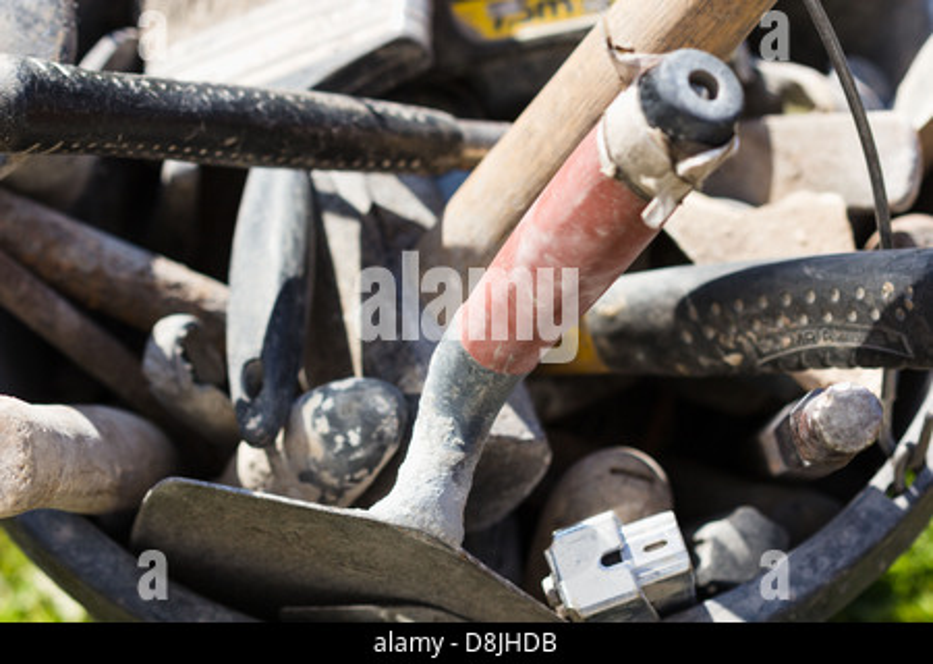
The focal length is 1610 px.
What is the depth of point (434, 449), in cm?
56.1
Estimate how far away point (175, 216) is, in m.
0.722
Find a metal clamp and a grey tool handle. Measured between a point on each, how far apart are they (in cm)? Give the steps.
Metal clamp: at (618, 569), depth ≈ 57.9 cm
Grey tool handle: at (270, 299), depth ≈ 62.2 cm
Offset across the image ≈ 16.3 cm
Depth offset = 62.2 - 57.9 = 4.3 cm
Distance = √(offset across the image² + depth offset²) = √(16.3² + 4.3²) = 16.9 cm
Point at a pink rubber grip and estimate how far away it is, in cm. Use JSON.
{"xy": [552, 258], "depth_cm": 51.5}
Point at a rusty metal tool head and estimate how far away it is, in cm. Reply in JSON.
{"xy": [314, 557], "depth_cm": 57.9}
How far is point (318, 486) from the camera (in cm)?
59.9
